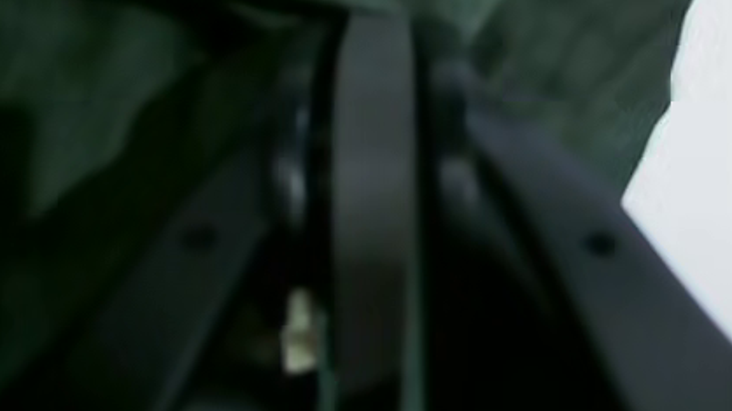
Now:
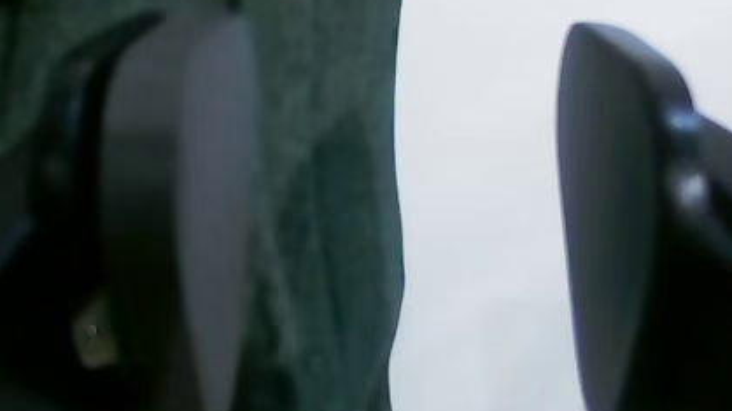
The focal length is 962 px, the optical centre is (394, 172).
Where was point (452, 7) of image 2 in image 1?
hidden
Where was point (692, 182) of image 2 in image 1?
on the gripper
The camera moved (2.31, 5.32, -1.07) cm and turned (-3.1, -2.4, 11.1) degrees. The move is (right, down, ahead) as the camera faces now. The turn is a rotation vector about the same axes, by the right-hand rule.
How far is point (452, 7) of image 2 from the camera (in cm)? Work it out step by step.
In image 1: hidden, so can't triangulate
Depth ≈ 18.4 cm
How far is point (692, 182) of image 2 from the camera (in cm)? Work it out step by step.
In image 1: it moves with the camera, so can't triangulate
Depth ≈ 8.3 cm
